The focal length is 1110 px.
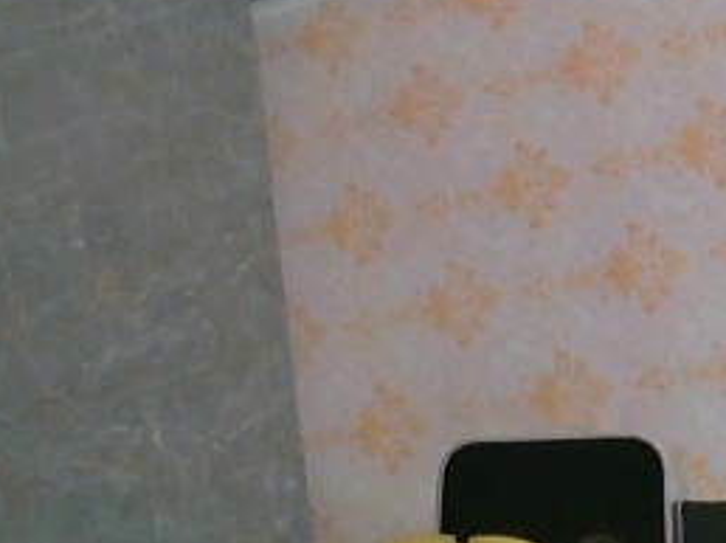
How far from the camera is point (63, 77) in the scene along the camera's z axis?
528 millimetres

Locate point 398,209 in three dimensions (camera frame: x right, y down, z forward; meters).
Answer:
(0.025, -0.044, 0.766)

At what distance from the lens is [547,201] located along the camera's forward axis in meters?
0.727

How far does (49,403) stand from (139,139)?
167 millimetres

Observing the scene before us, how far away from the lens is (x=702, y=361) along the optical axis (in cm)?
67.6

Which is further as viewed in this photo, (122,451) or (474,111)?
(474,111)

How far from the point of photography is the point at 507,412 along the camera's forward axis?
0.717 metres

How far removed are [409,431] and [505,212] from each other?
15.8 cm

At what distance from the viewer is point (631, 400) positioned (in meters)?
0.688

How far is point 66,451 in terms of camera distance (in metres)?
0.476

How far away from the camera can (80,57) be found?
0.544m

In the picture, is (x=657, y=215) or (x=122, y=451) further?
(x=657, y=215)

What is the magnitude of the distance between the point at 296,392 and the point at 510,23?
0.294 metres

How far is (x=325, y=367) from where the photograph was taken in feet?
2.524

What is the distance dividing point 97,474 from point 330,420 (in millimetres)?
283

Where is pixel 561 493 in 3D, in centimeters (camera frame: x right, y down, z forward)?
(3.6, 3.9, 19.9)

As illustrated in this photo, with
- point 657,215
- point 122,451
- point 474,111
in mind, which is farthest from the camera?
point 474,111

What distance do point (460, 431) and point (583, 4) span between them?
29.9cm

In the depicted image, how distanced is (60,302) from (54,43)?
126mm

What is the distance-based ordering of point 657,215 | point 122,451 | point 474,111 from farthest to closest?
point 474,111 > point 657,215 > point 122,451

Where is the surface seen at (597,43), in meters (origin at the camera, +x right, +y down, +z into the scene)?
(0.159, -0.154, 0.729)

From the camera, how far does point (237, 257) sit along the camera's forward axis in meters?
0.667
